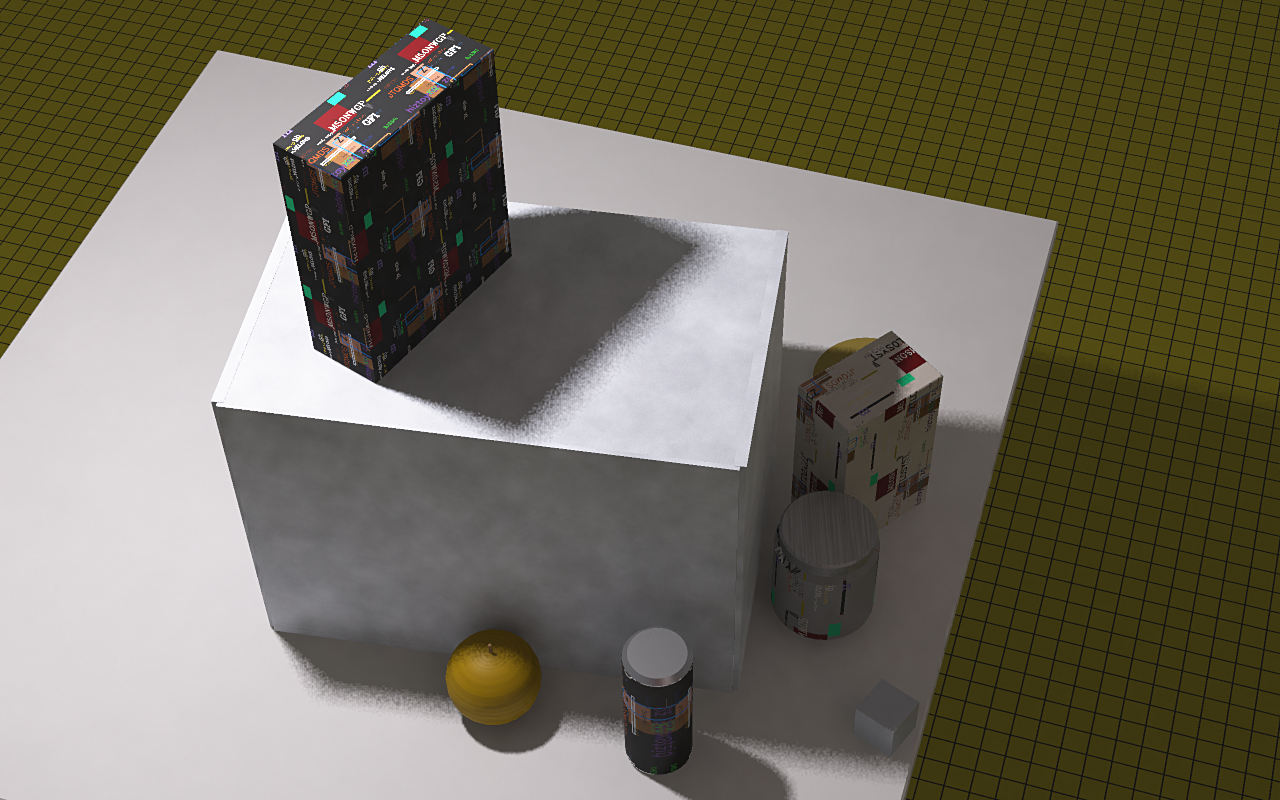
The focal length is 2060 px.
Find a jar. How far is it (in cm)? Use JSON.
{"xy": [825, 565], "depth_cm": 161.3}
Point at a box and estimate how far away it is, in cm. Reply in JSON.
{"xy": [869, 428], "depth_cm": 163.5}
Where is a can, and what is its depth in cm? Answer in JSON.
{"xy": [658, 700], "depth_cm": 152.2}
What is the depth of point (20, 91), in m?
3.116
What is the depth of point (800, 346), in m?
1.903
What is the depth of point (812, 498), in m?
1.656
